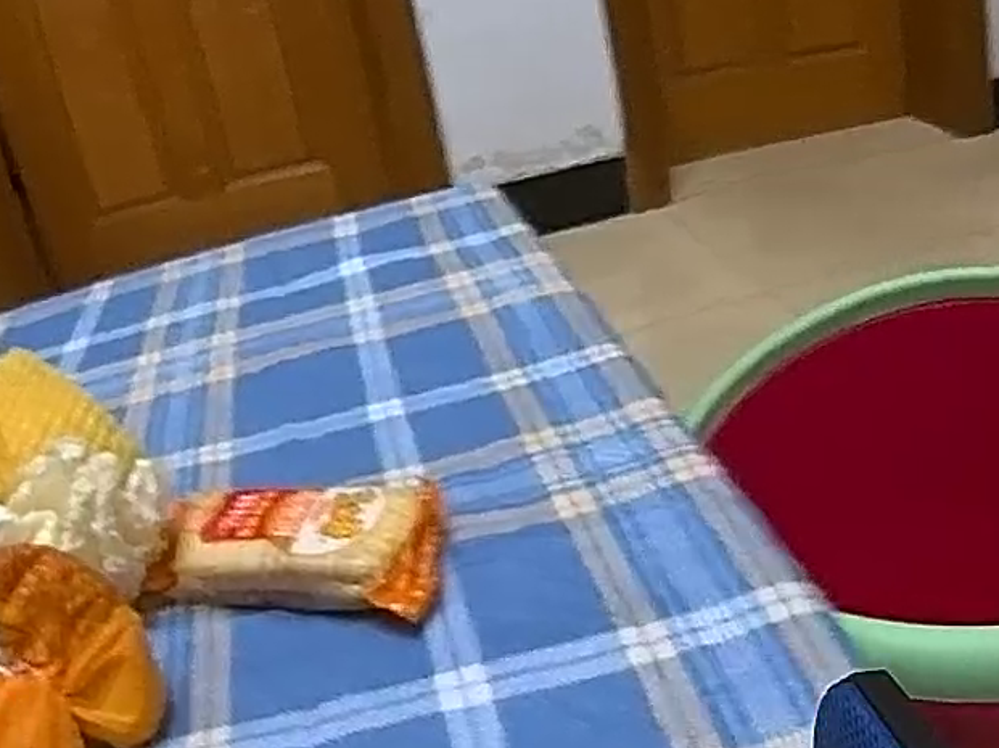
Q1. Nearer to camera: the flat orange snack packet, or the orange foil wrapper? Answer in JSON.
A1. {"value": "orange foil wrapper"}

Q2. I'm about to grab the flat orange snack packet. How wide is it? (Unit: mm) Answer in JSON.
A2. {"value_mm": 36}

